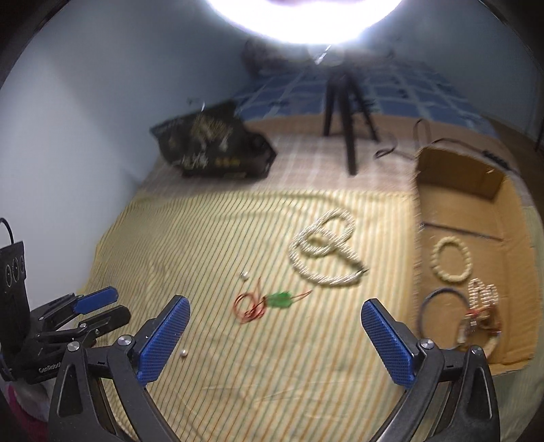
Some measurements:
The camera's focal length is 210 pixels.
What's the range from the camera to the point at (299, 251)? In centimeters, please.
25.6 centimeters

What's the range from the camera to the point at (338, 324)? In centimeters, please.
19.5 centimeters

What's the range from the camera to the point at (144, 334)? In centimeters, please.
6.8 centimeters

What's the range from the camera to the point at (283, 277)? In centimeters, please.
24.3 centimeters

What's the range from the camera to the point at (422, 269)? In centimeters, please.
18.9 centimeters

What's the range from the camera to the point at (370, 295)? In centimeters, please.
20.0 centimeters

